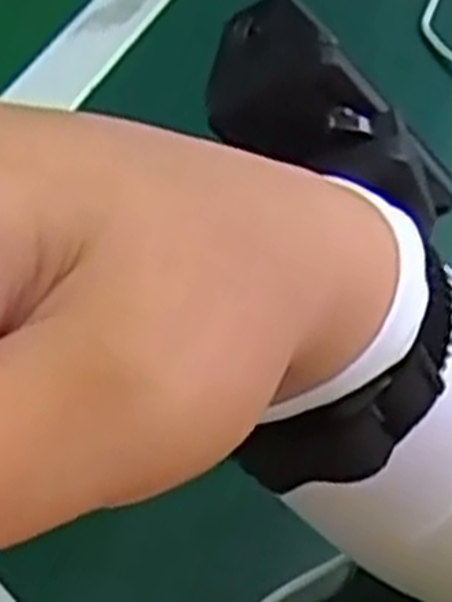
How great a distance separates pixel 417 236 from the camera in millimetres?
216

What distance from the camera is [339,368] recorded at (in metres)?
0.202

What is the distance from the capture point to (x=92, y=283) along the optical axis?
13.1cm

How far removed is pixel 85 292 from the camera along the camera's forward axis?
5.16 inches

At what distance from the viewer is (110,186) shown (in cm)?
13.6

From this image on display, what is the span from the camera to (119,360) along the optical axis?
0.129 meters

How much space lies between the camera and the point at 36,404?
12.5 cm

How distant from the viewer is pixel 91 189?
0.437 ft

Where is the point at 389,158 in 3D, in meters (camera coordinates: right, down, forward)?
(0.035, -0.030, 0.226)

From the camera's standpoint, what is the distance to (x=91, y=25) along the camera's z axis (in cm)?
62.9

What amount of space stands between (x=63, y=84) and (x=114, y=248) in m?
0.511

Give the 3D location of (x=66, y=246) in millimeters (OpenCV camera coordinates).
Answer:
(-19, -7, 131)

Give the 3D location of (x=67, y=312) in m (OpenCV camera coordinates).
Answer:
(-0.019, 0.001, 0.130)
